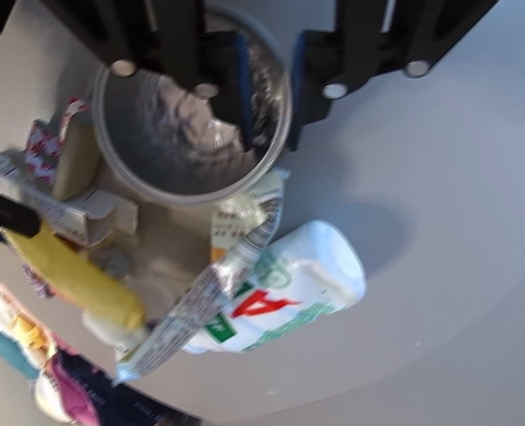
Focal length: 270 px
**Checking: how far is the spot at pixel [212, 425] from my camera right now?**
Approximately 0.359 m

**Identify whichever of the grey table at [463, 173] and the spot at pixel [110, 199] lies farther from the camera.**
The spot at pixel [110, 199]

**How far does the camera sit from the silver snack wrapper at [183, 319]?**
Approximately 0.114 m

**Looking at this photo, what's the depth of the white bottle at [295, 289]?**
Approximately 0.125 m

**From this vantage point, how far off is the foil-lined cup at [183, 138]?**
Approximately 0.122 m

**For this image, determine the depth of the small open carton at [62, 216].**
Approximately 0.129 m

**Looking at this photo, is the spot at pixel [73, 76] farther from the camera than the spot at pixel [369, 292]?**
No

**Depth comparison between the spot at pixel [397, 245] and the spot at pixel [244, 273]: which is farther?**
The spot at pixel [397, 245]

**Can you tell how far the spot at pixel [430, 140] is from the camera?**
Approximately 0.118 m

